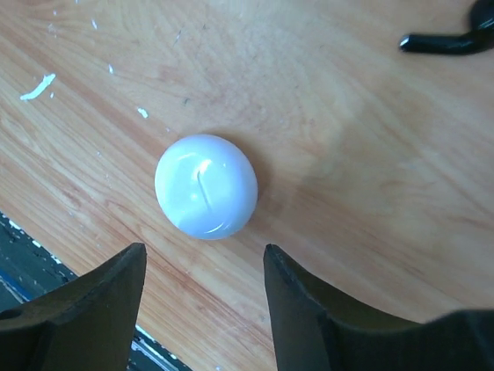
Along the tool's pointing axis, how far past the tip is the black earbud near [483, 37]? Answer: 0.026 meters.
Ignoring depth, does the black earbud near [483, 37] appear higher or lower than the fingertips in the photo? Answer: Higher.
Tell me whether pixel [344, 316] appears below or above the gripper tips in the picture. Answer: Below.
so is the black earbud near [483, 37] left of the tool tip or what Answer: No.
